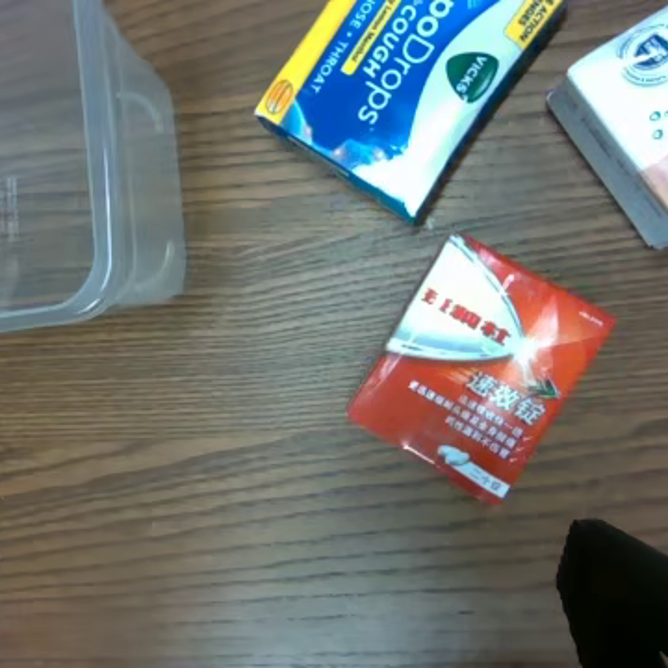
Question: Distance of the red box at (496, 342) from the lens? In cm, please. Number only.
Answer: 23

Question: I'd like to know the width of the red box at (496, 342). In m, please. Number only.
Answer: 0.07

